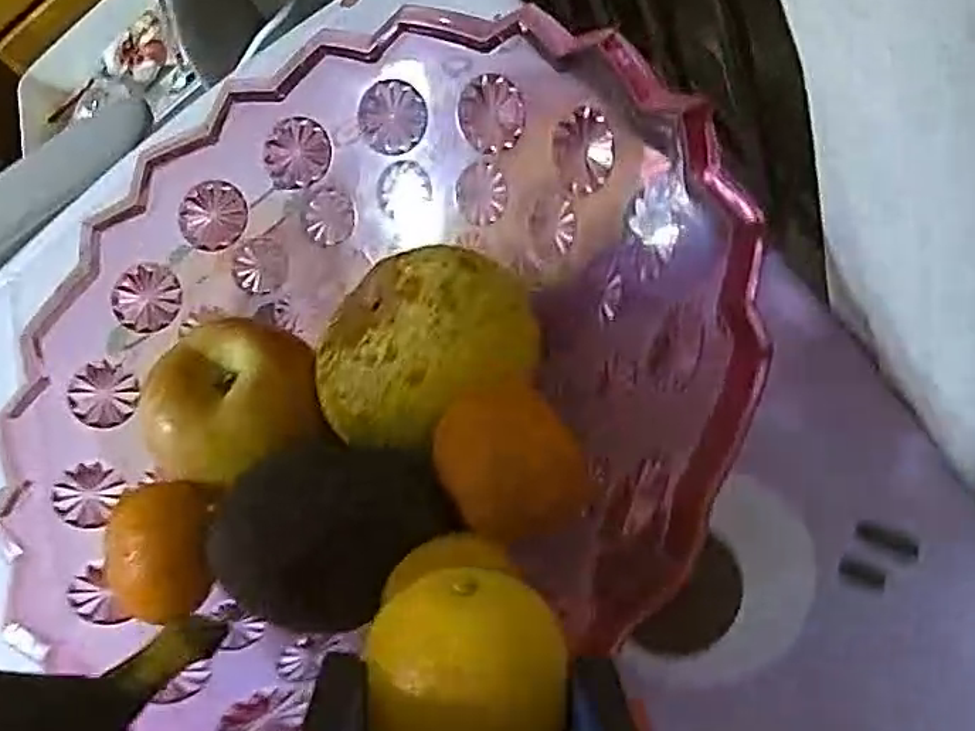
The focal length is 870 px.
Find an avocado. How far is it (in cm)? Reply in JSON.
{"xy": [308, 536], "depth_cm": 23.8}
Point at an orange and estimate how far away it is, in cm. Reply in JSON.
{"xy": [513, 471], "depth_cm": 22.1}
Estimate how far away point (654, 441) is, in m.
0.225
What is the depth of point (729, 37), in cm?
48.4
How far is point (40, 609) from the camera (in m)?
0.266
